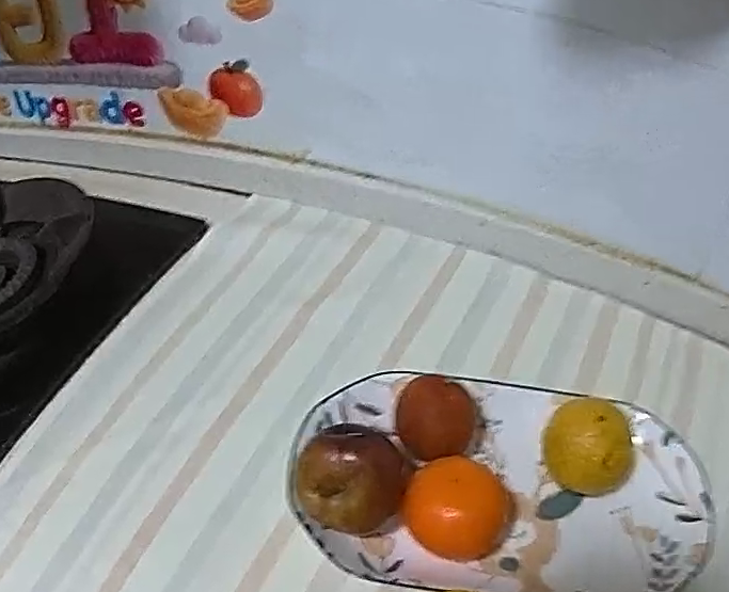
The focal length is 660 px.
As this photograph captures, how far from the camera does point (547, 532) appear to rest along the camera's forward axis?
38.5cm

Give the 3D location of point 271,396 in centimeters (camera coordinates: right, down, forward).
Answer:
(-6.8, 7.3, 47.6)

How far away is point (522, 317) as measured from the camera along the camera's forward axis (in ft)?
1.764

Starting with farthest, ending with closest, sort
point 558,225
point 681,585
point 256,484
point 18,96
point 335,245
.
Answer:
point 18,96 → point 335,245 → point 558,225 → point 256,484 → point 681,585

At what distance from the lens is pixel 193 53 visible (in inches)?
23.63

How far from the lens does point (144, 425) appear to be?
0.460 meters

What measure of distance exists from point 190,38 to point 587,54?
0.357 meters

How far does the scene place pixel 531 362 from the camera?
501mm

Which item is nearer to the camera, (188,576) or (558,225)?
(188,576)

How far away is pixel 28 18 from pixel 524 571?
2.455 feet

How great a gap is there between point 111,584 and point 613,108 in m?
0.488

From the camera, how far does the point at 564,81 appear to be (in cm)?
46.9

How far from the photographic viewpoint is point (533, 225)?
1.843 ft

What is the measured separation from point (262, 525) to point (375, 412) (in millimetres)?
110

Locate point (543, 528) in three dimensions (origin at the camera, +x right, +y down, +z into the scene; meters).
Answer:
(0.115, 0.144, 0.387)

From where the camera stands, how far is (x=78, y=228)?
558mm

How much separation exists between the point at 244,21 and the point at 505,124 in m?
0.245

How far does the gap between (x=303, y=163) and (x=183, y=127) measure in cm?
14.7

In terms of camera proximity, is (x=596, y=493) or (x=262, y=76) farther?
(x=262, y=76)

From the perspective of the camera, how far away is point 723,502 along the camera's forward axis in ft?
1.335

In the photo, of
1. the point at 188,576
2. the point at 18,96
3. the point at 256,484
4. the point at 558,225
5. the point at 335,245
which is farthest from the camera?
the point at 18,96

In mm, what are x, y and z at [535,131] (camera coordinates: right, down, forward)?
(133, -139, 510)

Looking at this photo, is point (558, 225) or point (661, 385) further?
point (558, 225)
